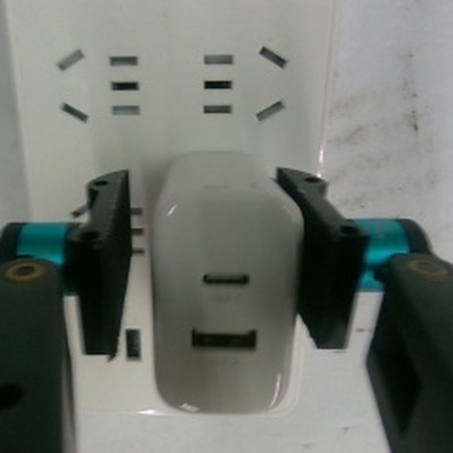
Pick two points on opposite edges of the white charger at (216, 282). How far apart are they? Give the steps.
True span ~ 3.1 cm
Edges: (153, 282), (297, 282)
Span in the image = 297 - 153 = 144 px
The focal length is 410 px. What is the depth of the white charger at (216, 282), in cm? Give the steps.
Distance from the camera = focal length * true span / span in the image = 410 * 3.1 / 144 = 8.8 cm
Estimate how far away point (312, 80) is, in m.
0.109
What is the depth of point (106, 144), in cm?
11.7
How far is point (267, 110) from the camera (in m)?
0.112
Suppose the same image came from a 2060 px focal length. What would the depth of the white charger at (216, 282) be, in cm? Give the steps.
Distance from the camera = focal length * true span / span in the image = 2060 * 3.1 / 144 = 44.3 cm
